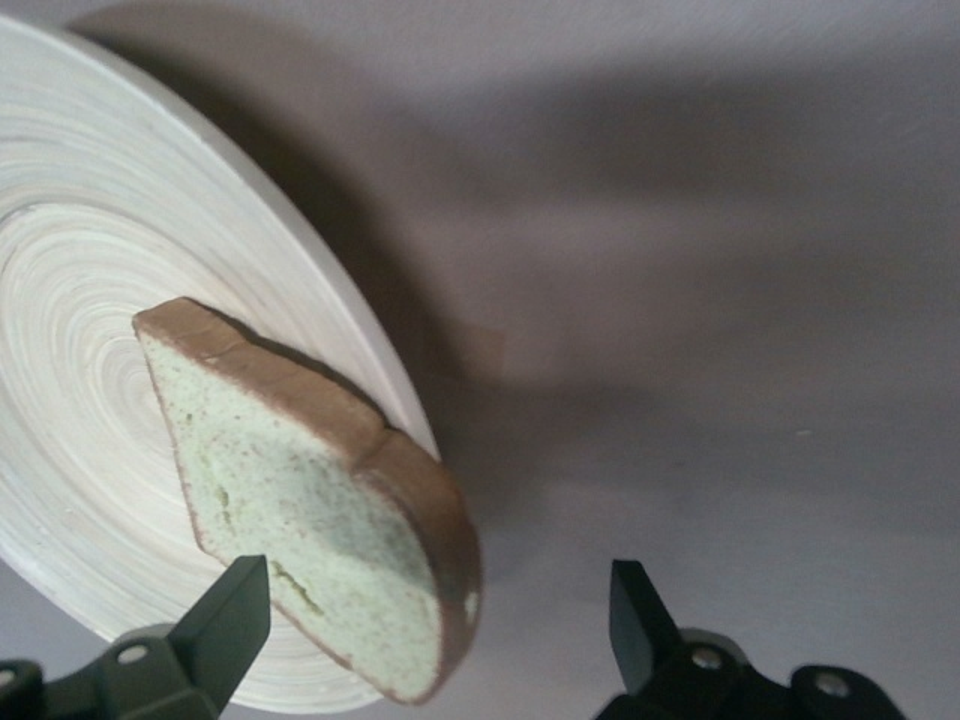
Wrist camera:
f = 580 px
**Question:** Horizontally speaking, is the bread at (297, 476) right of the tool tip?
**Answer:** no

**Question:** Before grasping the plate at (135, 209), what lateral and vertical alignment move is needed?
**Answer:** left by 11 centimeters, up by 11 centimeters

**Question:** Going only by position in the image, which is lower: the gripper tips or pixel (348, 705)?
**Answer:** pixel (348, 705)

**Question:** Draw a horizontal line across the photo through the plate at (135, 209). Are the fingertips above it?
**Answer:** no

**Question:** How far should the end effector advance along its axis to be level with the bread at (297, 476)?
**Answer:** approx. 1 centimeter

